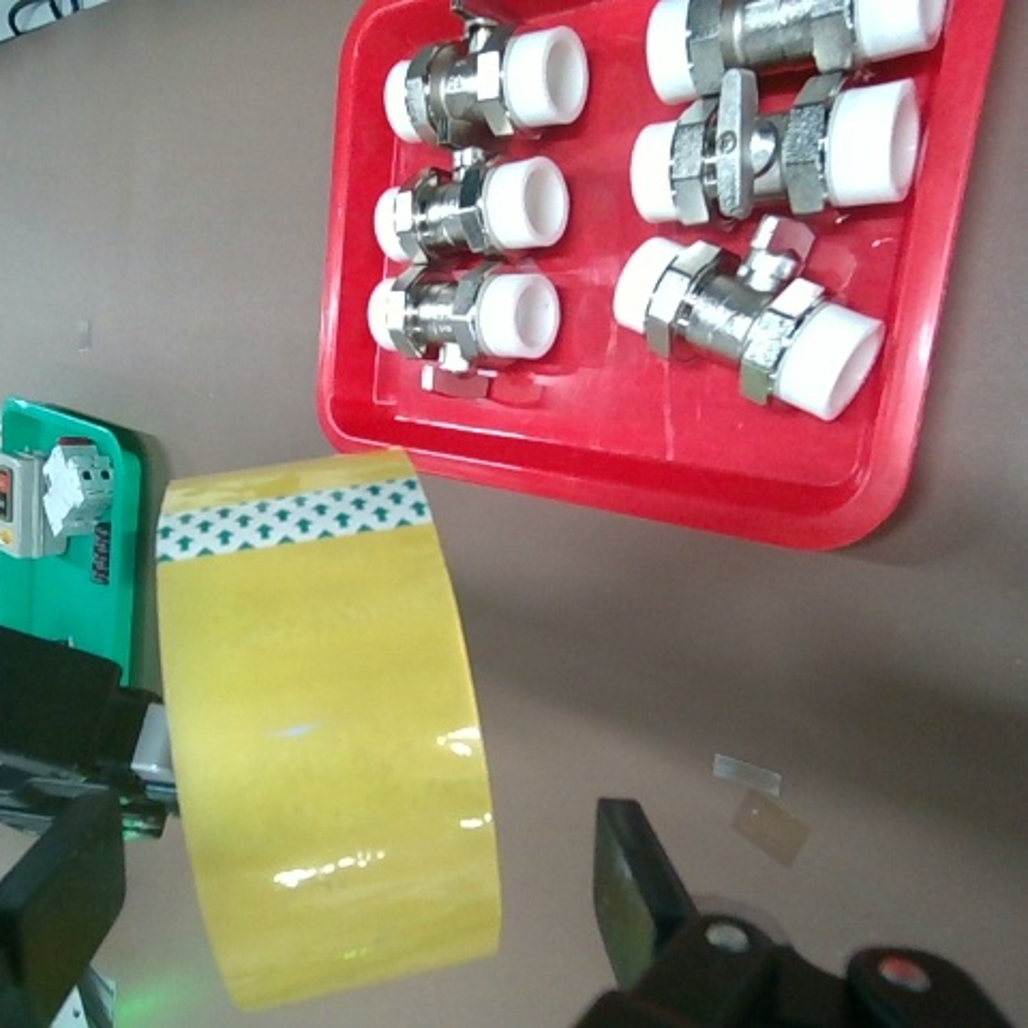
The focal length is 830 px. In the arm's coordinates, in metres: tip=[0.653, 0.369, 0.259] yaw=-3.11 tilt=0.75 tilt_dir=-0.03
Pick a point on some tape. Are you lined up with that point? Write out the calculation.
Tape: at (322, 750)
Going straight down, the gripper lands at: (368, 819)
Error right in the image ~ 0.006 m, ignoring height (the point only appears left of the landing spot because of the viewpoint)
Error up in the image ~ 0.020 m
Image right, in the arm's axes = (cos(yaw), sin(yaw)) = (cos(-3.11), sin(-3.11)) = (-1.000, -0.032)
Image up, in the arm's axes = (-sin(yaw), cos(yaw)) = (0.032, -1.000)
Move = error right * image right + error up * image up = 0.006 * (-1.000, -0.032) + 0.020 * (0.032, -1.000) = (-0.005, -0.020) m
New position = tip + move = (0.653, 0.369) + (-0.005, -0.020) = (0.648, 0.349) m
Length of the move = sqrt((-0.005)**2 + (-0.020)**2) = 0.021 m
Lined up (within 0.02 m)? 0.021 >= 0.02, so no
